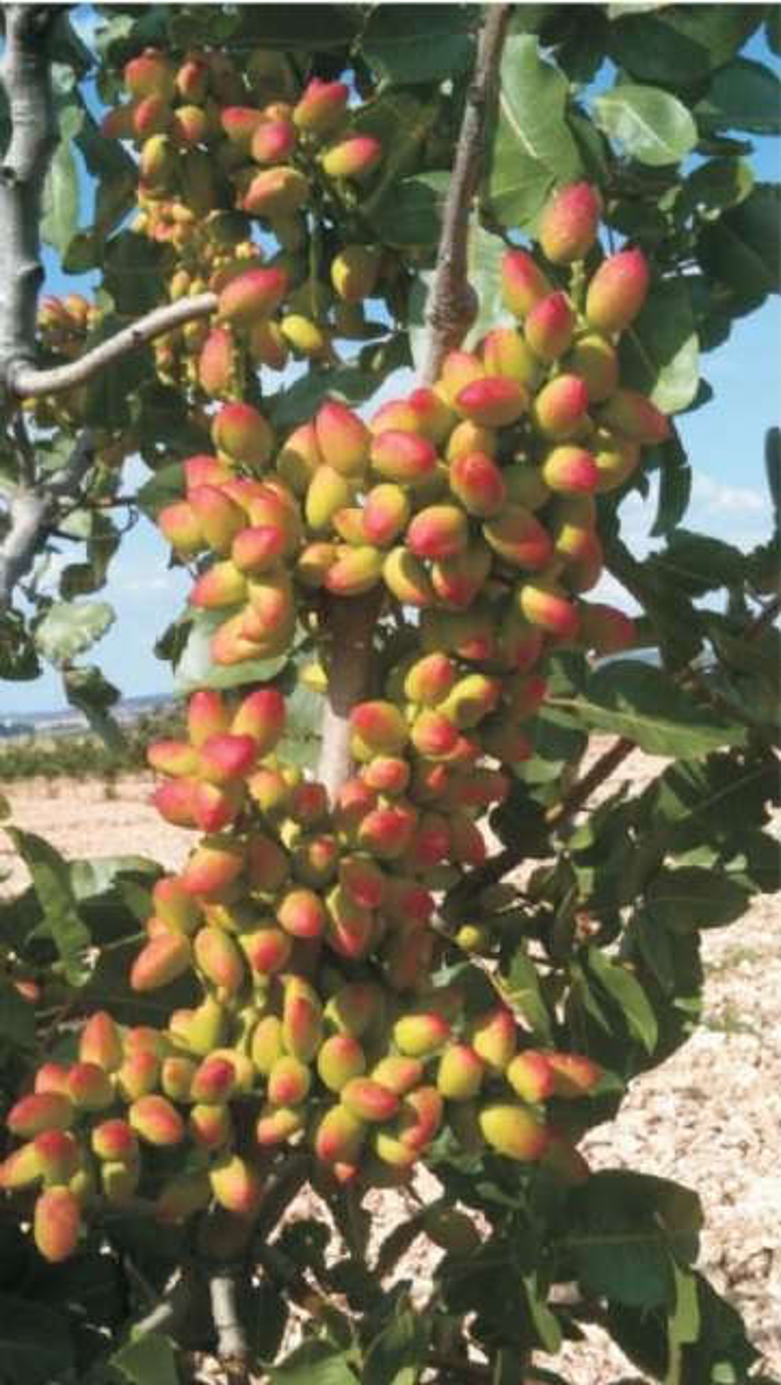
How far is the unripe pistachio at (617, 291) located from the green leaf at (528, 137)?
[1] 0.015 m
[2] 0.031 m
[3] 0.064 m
3
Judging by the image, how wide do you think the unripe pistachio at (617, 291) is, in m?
0.015 m
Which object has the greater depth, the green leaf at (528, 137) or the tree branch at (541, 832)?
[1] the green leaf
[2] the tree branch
2
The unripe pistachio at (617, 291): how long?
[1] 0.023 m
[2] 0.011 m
1
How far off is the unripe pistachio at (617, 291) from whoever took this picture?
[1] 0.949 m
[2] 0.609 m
2
